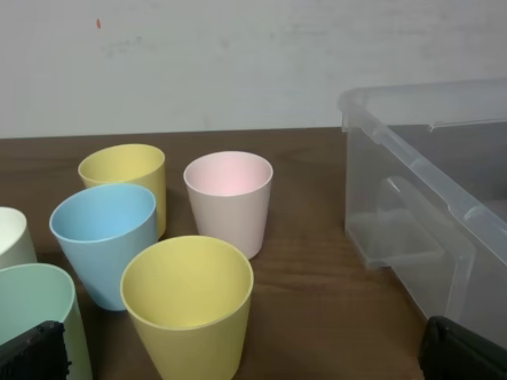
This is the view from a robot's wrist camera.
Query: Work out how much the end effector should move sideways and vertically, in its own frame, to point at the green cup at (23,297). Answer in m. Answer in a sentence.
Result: To center the green cup at (23,297) on the tool axis, the gripper moves 0.133 m to the left and 0.081 m down.
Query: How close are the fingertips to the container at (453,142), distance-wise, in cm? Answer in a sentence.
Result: The container at (453,142) lies roughly 34.4 cm from the fingertips.
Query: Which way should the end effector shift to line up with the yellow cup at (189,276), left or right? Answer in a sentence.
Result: In this image, the yellow cup at (189,276) sits on the gripper's left.
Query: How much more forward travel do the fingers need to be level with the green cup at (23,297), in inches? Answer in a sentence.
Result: Projected onto the approach axis, the distance from the fingertips to the green cup at (23,297) comes to 4.4 in.
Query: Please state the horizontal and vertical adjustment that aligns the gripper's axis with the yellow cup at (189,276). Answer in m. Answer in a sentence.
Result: The sideways and vertical offset from the gripper's axis to the yellow cup at (189,276) is 0.031 m to the left and 0.081 m down.
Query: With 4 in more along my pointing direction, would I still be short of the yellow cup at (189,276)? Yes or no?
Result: yes
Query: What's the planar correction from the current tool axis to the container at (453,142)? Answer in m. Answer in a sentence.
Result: In the gripper's frame, pointing the fingers straight at the container at (453,142) calls for a shift of 0.208 m to the right and 0.027 m down.
